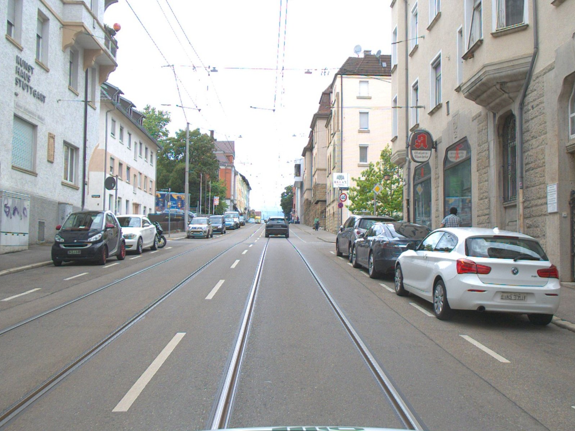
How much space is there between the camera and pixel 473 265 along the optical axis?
8722mm

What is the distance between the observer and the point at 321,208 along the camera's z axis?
254 ft

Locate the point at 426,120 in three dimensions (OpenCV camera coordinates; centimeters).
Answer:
(566, -370, 2362)

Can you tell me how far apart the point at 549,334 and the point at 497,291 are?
2.92 feet

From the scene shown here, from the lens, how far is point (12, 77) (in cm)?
1932

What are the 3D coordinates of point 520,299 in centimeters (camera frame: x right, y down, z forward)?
(337, 115, 842)

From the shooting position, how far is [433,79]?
22.9 m

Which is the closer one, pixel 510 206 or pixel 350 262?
pixel 510 206

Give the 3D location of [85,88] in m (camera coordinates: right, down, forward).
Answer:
(-9.37, -5.62, 26.88)

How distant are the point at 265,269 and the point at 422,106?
11595 millimetres

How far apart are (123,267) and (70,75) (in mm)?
12609

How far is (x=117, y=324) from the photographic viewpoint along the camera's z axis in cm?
806

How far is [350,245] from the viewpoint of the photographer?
20449 millimetres

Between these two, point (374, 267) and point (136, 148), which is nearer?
point (374, 267)

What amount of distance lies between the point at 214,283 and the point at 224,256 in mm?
8198

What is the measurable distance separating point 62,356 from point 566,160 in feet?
35.9

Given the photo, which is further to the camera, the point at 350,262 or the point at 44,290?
the point at 350,262

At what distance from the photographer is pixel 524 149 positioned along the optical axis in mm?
14350

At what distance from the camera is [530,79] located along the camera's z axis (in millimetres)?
14004

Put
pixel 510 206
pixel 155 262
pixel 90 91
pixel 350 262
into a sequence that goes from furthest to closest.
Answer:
pixel 90 91, pixel 350 262, pixel 155 262, pixel 510 206

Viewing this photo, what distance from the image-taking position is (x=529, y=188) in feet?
46.4

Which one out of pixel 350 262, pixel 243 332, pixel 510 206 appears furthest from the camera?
pixel 350 262

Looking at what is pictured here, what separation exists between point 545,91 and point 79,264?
13406 mm
